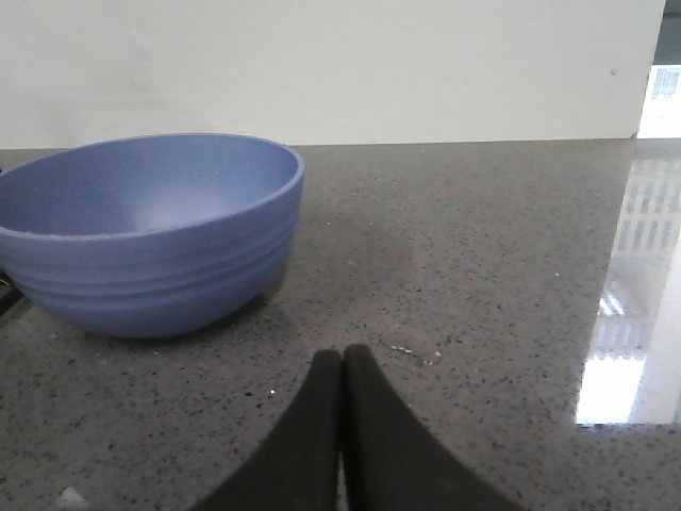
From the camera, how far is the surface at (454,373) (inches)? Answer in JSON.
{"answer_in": 8.9}
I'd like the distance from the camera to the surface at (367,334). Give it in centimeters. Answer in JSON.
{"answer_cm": 25.3}
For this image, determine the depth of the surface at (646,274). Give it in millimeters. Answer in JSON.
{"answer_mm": 302}
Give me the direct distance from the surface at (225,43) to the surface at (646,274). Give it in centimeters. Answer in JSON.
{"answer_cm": 43.4}
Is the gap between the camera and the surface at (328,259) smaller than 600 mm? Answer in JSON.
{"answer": true}
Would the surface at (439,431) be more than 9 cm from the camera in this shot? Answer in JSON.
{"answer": true}
